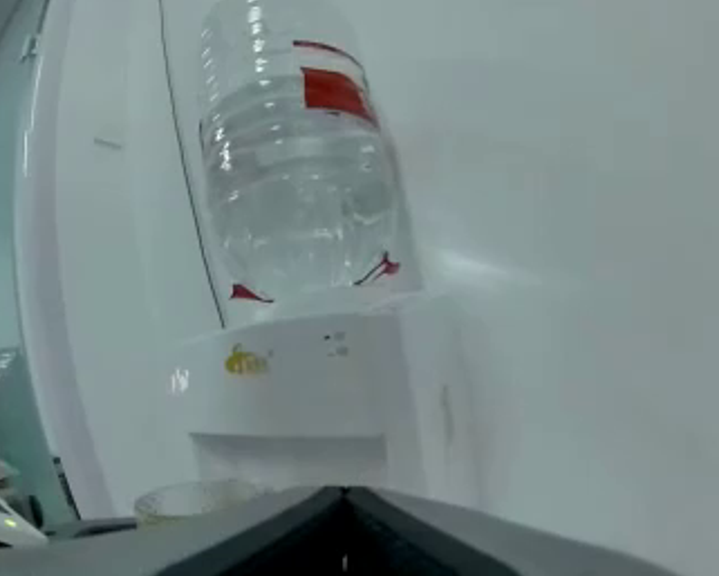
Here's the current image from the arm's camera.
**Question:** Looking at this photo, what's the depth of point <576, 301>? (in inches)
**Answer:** ~17.5 in

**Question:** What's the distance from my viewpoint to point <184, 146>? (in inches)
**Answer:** ~28.4 in

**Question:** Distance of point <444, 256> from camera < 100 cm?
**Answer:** Yep

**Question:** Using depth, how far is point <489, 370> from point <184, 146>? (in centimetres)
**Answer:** ~80.3 cm

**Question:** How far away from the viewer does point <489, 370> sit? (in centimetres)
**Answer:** ~49.0 cm

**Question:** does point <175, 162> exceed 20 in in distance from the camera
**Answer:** Yep

